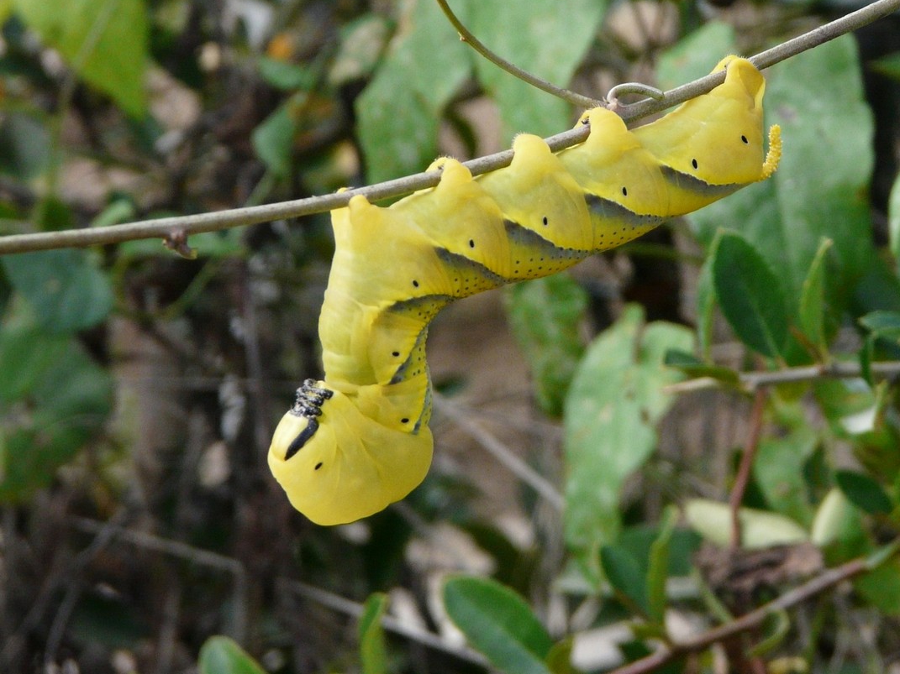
Prompt: Find the depth of the caterpillar body segment at (480, 254).
A. 50.5 centimeters
B. 23.0 centimeters
Response: B. 23.0 centimeters

Prompt: Of point (386, 319) and point (533, 39), which has the smaller depth?
A. point (386, 319)
B. point (533, 39)
Response: A. point (386, 319)

Prompt: camera to point (826, 80) distance pls
A. 20.0 centimeters
B. 28.4 centimeters
C. 14.1 centimeters
D. 9.9 centimeters
Response: B. 28.4 centimeters

Prompt: Can you tell how far point (782, 529) is from the camera?
A. 29.4 centimeters
B. 14.4 centimeters
Response: A. 29.4 centimeters

Prompt: distance the caterpillar body segment at (480, 254) and point (826, 80)
A. 14.1 centimeters
B. 8.7 centimeters
Response: B. 8.7 centimeters

Prompt: Taking depth into account, what's the distance between point (782, 529) and point (386, 319)?
A. 21.0 centimeters
B. 10.0 centimeters
Response: B. 10.0 centimeters

